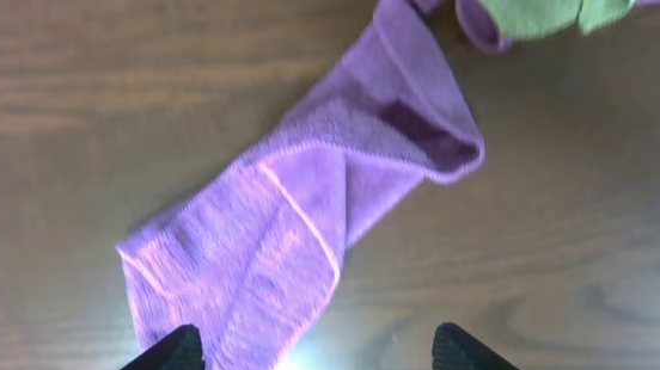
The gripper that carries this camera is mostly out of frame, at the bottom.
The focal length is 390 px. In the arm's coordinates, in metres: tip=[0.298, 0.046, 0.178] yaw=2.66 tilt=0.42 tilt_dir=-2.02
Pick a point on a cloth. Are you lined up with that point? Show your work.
Cloth: at (232, 263)
Spot straight below the gripper: (316, 260)
Offset right in the image ~ -0.060 m
Offset up in the image ~ -0.003 m
Image right, in the arm's axes = (cos(yaw), sin(yaw)) = (cos(2.66), sin(2.66)) = (-0.886, 0.463)
Image up, in the arm's axes = (-sin(yaw), cos(yaw)) = (-0.463, -0.886)
Move = offset right * image right + offset up * image up = -0.060 * (-0.886, 0.463) + (-0.003) * (-0.463, -0.886) = (0.055, -0.025) m
Goal = tip + move = (0.298, 0.046) + (0.055, -0.025) = (0.353, 0.021) m
Length of the move = sqrt(0.055**2 + (-0.025)**2) = 0.060 m
Lined up (within 0.02 m)? 0.060 >= 0.02, so no
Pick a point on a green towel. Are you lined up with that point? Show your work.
Green towel: at (526, 18)
Spot straight below the gripper: (316, 260)
Offset right in the image ~ 0.134 m
Offset up in the image ~ 0.159 m
Image right, in the arm's axes = (cos(yaw), sin(yaw)) = (cos(2.66), sin(2.66)) = (-0.886, 0.463)
Image up, in the arm's axes = (-sin(yaw), cos(yaw)) = (-0.463, -0.886)
Move = offset right * image right + offset up * image up = 0.134 * (-0.886, 0.463) + 0.159 * (-0.463, -0.886) = (-0.192, -0.079) m
Goal = tip + move = (0.298, 0.046) + (-0.192, -0.079) = (0.106, -0.033) m
Length of the move = sqrt((-0.192)**2 + (-0.079)**2) = 0.208 m
Lined up (within 0.02 m)? 0.208 >= 0.02, so no
